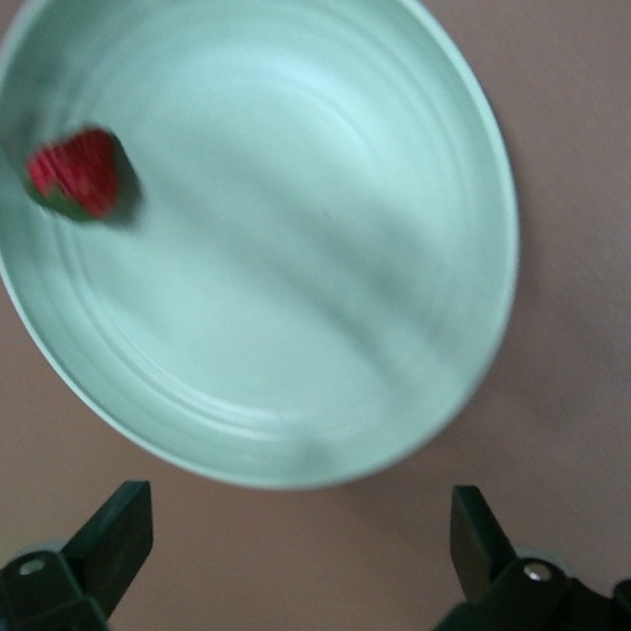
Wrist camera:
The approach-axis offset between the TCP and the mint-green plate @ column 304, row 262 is 3.9 cm.
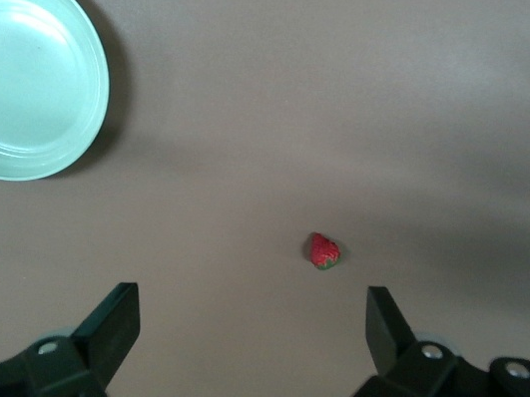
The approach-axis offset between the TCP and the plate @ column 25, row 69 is 21.2 cm.
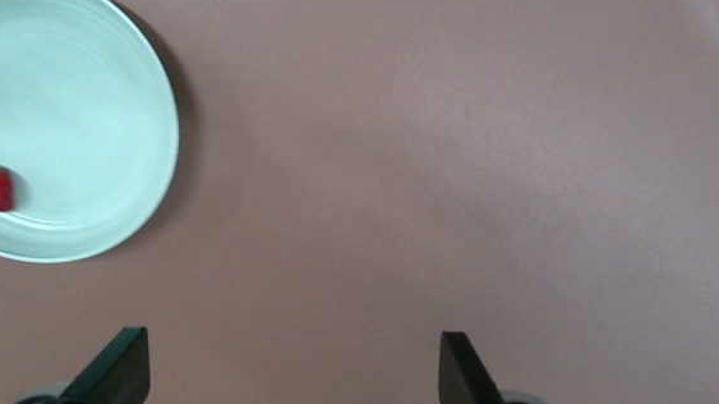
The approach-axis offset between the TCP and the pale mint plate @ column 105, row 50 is 18.3 cm.
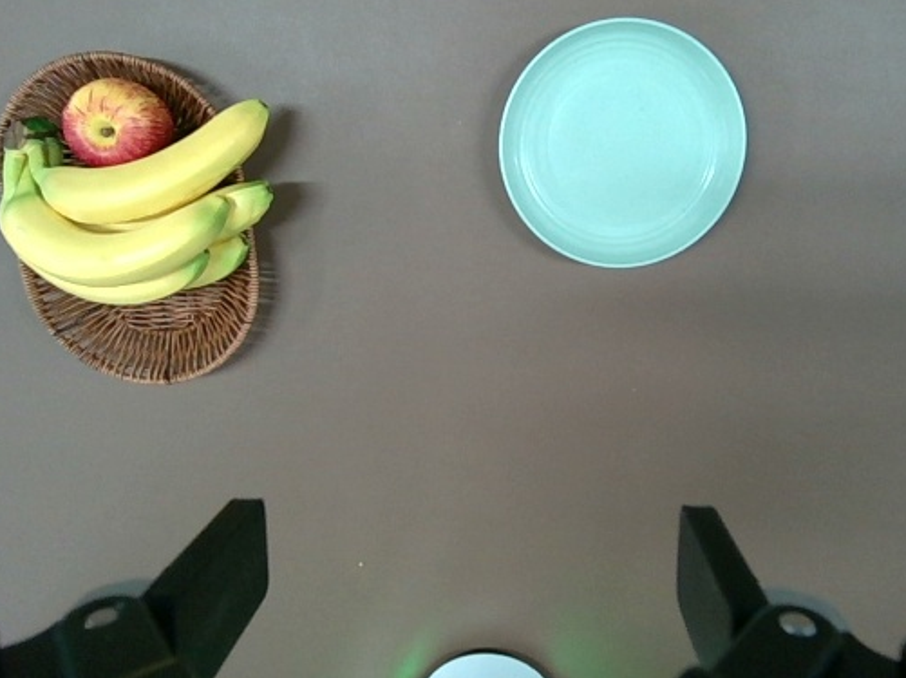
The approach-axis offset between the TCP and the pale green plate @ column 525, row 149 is 42.9 cm.
